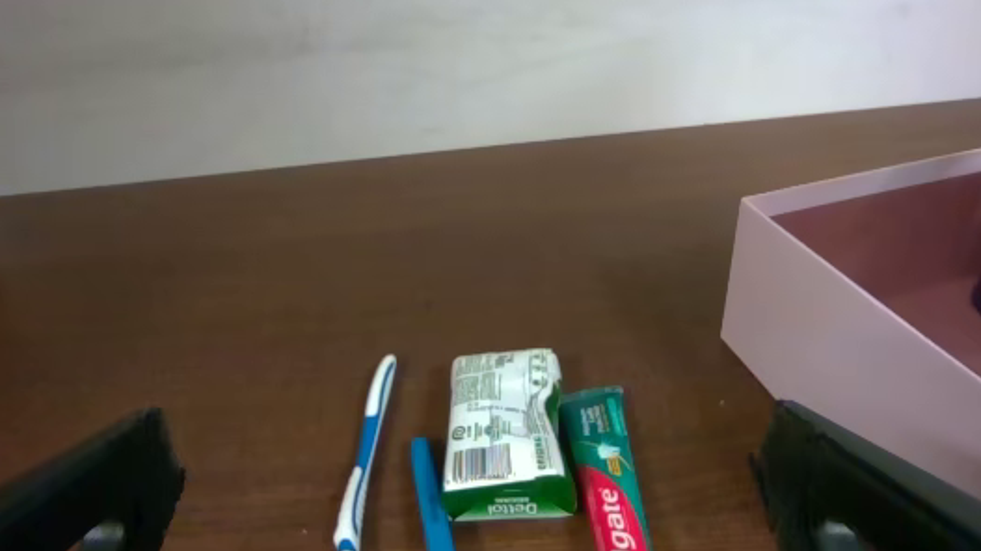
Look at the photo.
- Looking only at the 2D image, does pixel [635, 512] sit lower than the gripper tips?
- Yes.
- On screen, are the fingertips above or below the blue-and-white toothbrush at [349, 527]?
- The fingertips appear above the blue-and-white toothbrush at [349, 527] in the picture.
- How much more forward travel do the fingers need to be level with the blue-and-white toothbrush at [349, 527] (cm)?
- 10.2 centimetres in the pointing direction.
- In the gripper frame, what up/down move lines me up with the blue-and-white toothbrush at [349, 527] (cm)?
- You'd move 15.7 centimetres down.
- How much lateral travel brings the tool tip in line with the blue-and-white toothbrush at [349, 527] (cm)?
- 5.2 centimetres left.
